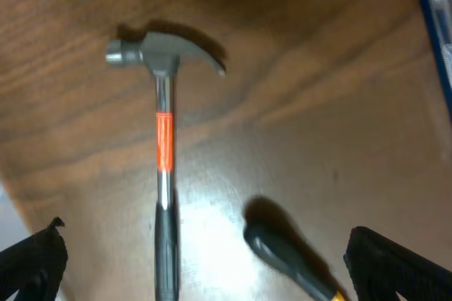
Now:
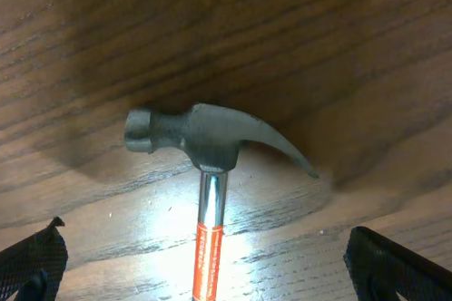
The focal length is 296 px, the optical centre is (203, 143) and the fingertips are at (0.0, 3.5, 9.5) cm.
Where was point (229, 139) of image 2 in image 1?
[170, 52]
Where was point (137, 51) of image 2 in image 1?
[112, 4]
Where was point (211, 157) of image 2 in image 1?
[160, 65]
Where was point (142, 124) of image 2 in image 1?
[116, 48]
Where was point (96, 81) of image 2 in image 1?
[87, 25]
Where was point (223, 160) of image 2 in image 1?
[168, 67]
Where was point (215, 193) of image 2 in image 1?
[166, 92]
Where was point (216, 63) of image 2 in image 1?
[162, 9]
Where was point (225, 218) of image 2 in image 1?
[177, 114]
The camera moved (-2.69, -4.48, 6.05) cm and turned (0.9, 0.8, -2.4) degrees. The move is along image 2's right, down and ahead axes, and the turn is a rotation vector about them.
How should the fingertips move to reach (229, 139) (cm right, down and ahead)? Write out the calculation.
Same point in image 1: (170, 52)
Lens distortion: small
With the camera's turn undone = (170, 52) rotated by (-0.9, -0.8, 2.4) degrees = (170, 56)
Shift in y = 56 − 139 = -83 px
Pixels from centre = 56 − 143 = -87 px
Depth = (focal length × move down − pixels from centre × move ahead) / shift = (296 × (-4.48) − (-87) × 6.05) / (-83) = (-1326.08 − (-526.35)) / (-83) = -799.73 / (-83) = 9.6 cm
Right of the camera = (x − centre x) × depth / focal length = (229 − 203) × 9.6 / 296 = 0.8 cm
Down from the camera = (y − centre y) × depth / focal length = (139 − 143) × 9.6 / 296 = -0.1 cm
Offset = (right, down, depth) − fingertips = (0.8, -0.1, 9.6) − (0.0, 3.5, 9.5) = (0.8, -3.6, 0.1) cm
Between the fingers? no
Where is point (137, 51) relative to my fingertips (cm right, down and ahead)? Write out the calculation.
Same point in image 1: (112, 4)
Lens distortion: small
With the camera's turn undone = (112, 4) rotated by (-0.9, -0.8, 2.4) degrees = (114, 5)
Shift in y = 5 − 51 = -46 px
Pixels from centre = 5 − 143 = -138 px
Depth = (focal length × move down − pixels from centre × move ahead) / shift = (296 × (-4.48) − (-138) × 6.05) / (-46) = (-1326.08 − (-834.9)) / (-46) = -491.18 / (-46) = 10.7 cm
Right of the camera = (x − centre x) × depth / focal length = (137 − 203) × 10.7 / 296 = -2.4 cm
Down from the camera = (y − centre y) × depth / focal length = (51 − 143) × 10.7 / 296 = -3.3 cm
Offset = (right, down, depth) − fingertips = (-2.4, -3.3, 10.7) − (0.0, 3.5, 9.5) = (-2.4, -6.8, 1.2) cm
Between the fingers? no
